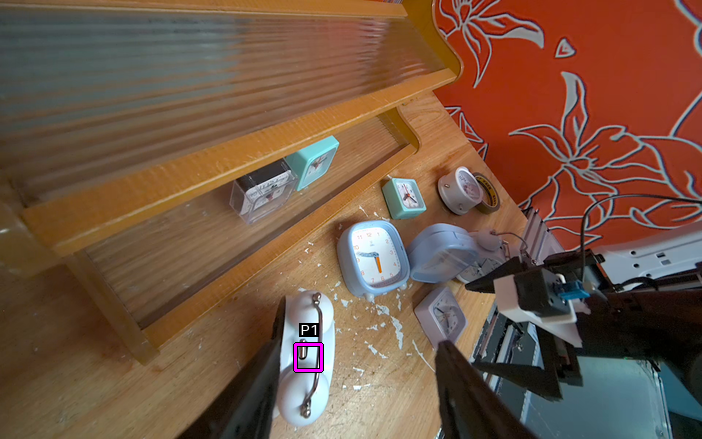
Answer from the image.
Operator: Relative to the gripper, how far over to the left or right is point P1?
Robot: Left 3.5 cm
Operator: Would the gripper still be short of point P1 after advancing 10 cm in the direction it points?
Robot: No
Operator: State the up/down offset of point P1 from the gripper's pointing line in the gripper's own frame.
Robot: Down 8.7 cm
